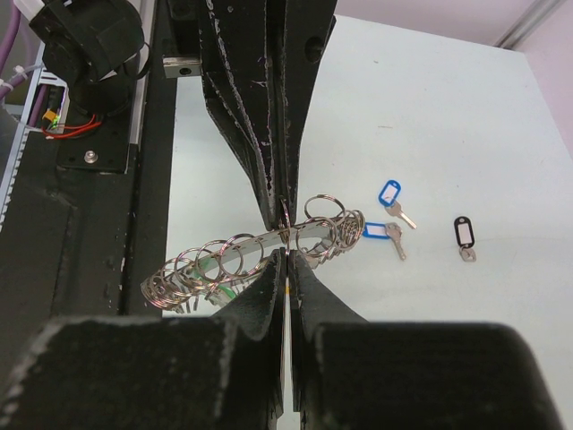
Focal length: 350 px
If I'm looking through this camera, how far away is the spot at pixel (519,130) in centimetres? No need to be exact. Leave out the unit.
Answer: 63
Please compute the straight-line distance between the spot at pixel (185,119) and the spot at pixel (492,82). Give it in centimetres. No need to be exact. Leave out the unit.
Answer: 58
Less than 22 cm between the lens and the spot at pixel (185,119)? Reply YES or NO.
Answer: NO
